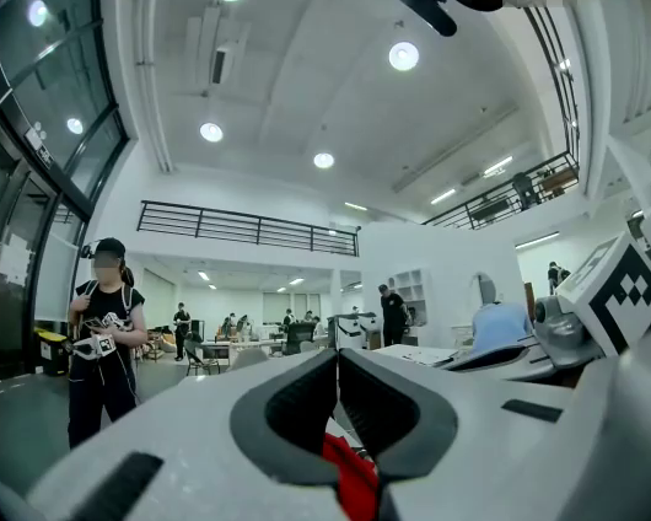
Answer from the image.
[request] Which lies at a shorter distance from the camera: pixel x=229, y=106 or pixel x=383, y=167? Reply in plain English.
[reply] From the camera's viewpoint, the closer of pixel x=229, y=106 and pixel x=383, y=167 is pixel x=229, y=106.
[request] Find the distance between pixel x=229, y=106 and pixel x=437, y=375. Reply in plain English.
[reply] The actual distance between pixel x=229, y=106 and pixel x=437, y=375 is close to 5.44m.
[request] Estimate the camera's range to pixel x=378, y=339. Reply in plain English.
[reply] From where the picture was taken, pixel x=378, y=339 is about 3.78m away.
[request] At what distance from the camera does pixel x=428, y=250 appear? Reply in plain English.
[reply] Pixel x=428, y=250 lies at roughly 3.48m from the camera.
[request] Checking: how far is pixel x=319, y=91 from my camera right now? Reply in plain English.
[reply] The camera sees pixel x=319, y=91 at a depth of 3.36m.
